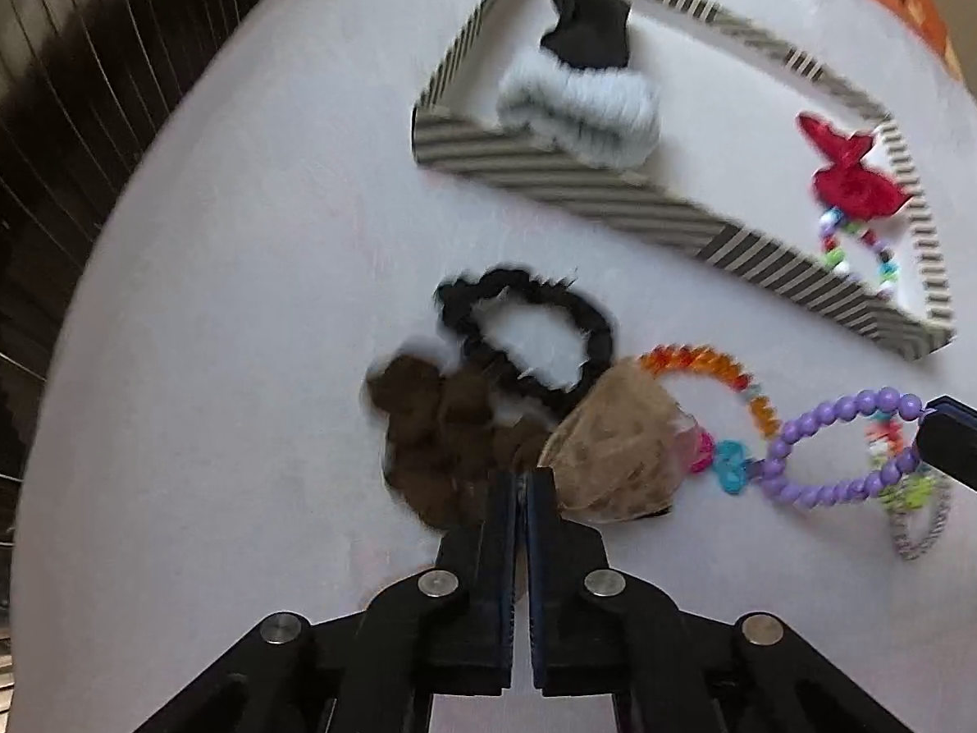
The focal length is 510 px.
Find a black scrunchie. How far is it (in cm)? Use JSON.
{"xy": [461, 296], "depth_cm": 19.6}
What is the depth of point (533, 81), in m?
0.210
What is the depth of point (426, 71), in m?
0.250
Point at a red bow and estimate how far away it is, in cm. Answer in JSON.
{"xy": [861, 193], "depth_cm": 27.3}
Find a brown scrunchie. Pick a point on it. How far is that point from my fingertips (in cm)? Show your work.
Where the fingertips would meet: at (522, 484), depth ~ 13.1 cm
Brown scrunchie: at (447, 445), depth ~ 17.0 cm
Ahead = object depth - fingertip depth = 17.0 - 13.1 = 3.9 cm
Right of the fingertips ~ -2.6 cm
Down from the fingertips ~ -0.3 cm
Total distance = sqrt(ahead**2 + right**2 + down**2) = sqrt(3.9**2 + (-2.6)**2 + (-0.3)**2) = 4.7 cm
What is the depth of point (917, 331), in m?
0.230
